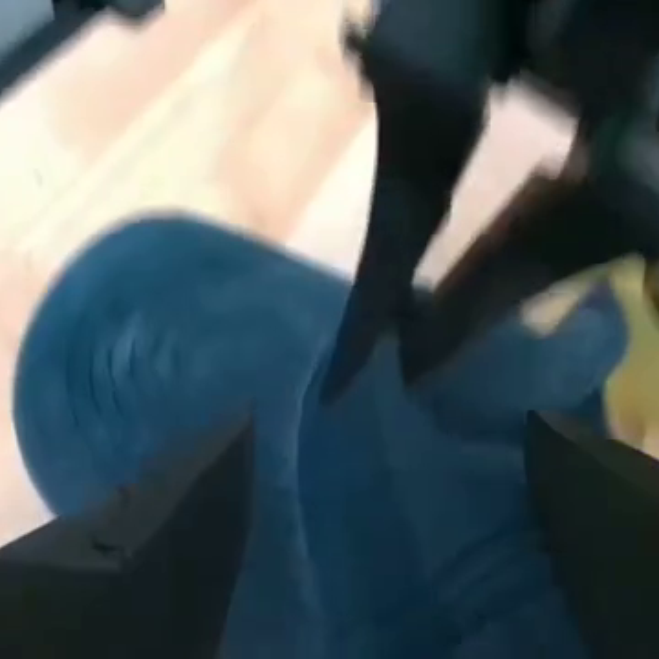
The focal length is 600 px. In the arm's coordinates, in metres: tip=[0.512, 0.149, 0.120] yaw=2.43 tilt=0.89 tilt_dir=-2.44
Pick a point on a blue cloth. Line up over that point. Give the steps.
Blue cloth: pixel (183, 328)
Going straight down, the gripper lands at: (305, 547)
Gap right in the picture ~ -0.044 m
Gap up in the picture ~ 0.036 m
Picture right, in the arm's axes = (cos(yaw), sin(yaw)) = (cos(2.43), sin(2.43)) = (-0.757, 0.653)
Picture up, in the arm's axes = (-sin(yaw), cos(yaw)) = (-0.653, -0.757)
Move = gap right * picture right + gap up * picture up = -0.044 * (-0.757, 0.653) + 0.036 * (-0.653, -0.757) = (0.010, -0.056) m
New position = tip + move = (0.512, 0.149) + (0.010, -0.056) = (0.522, 0.093) m
Length of the move = sqrt(0.010**2 + (-0.056)**2) = 0.057 m
Lined up before moving (within 0.02 m)? 0.057 >= 0.02, so no
